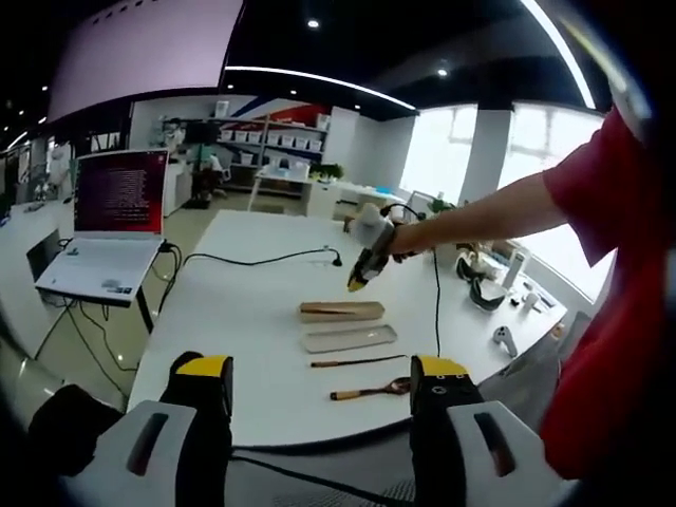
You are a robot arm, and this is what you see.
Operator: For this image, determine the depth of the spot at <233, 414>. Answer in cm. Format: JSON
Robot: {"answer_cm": 26.9}
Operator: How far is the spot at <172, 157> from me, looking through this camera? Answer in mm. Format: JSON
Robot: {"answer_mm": 3578}
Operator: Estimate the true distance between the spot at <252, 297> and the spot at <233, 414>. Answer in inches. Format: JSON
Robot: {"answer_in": 13.1}
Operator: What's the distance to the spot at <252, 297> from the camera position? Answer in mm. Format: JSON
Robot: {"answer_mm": 564}
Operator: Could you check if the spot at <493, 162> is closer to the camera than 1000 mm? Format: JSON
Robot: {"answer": false}
